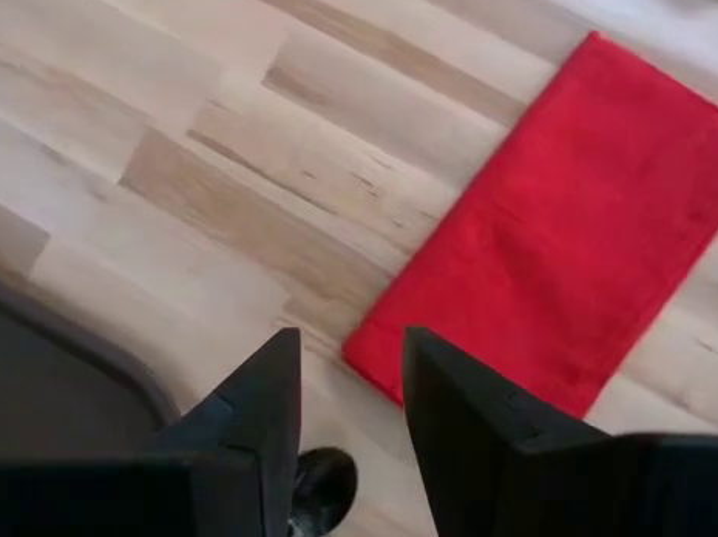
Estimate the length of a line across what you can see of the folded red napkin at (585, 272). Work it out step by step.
Actual size ≈ 11.6 cm
Edge pixels: (469, 184), (651, 323)
Apparent size = sqrt((651 - 469)^2 + (323 - 184)^2) = 229 px
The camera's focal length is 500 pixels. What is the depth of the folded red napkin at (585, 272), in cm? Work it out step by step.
Distance = focal length * actual size / apparent size = 500 * 11.6 / 229 = 25.3 cm
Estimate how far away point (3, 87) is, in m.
0.30
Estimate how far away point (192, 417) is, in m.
0.07
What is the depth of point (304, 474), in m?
0.26
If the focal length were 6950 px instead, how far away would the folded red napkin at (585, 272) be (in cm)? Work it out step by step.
Distance = focal length * actual size / apparent size = 6950 * 11.6 / 229 = 352.1 cm
